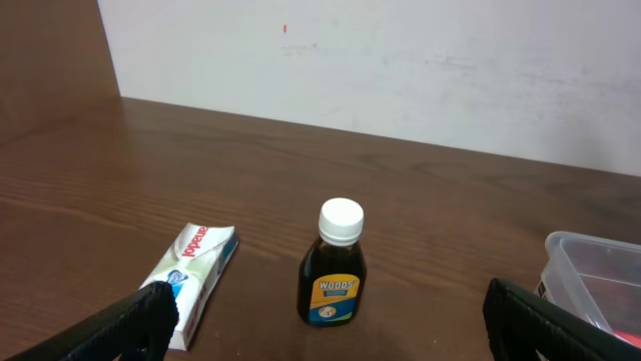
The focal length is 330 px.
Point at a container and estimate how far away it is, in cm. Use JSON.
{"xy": [591, 276], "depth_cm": 25.0}
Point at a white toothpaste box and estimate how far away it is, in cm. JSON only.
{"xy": [190, 267], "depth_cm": 26.9}
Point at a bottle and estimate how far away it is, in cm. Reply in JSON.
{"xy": [333, 272], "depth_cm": 23.2}
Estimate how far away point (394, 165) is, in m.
0.516
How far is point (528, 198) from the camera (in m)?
0.469
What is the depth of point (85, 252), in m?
0.313
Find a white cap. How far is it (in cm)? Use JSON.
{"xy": [342, 211], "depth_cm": 22.1}
